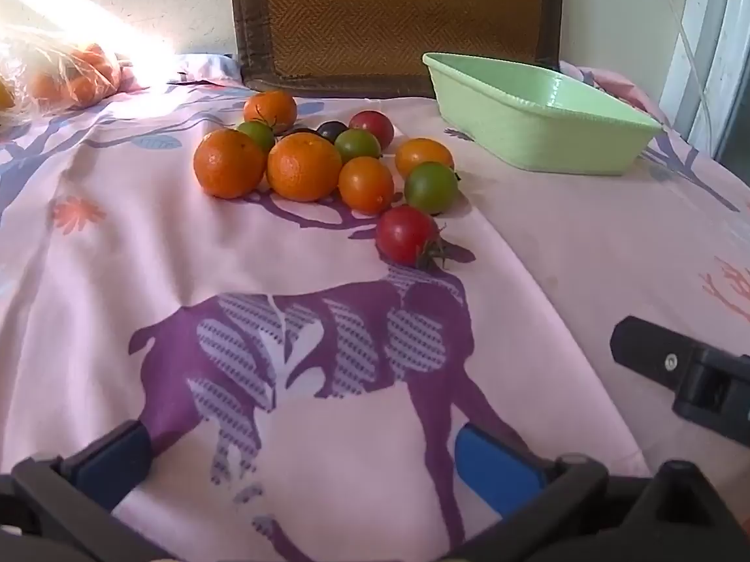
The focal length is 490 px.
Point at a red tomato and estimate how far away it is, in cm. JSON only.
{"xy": [407, 235], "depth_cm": 20.8}
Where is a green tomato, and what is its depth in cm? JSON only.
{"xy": [433, 188], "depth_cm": 24.4}
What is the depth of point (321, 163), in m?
0.243
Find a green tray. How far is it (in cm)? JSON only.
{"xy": [542, 121], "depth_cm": 27.3}
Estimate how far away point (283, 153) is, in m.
0.244
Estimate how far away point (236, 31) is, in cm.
45.3
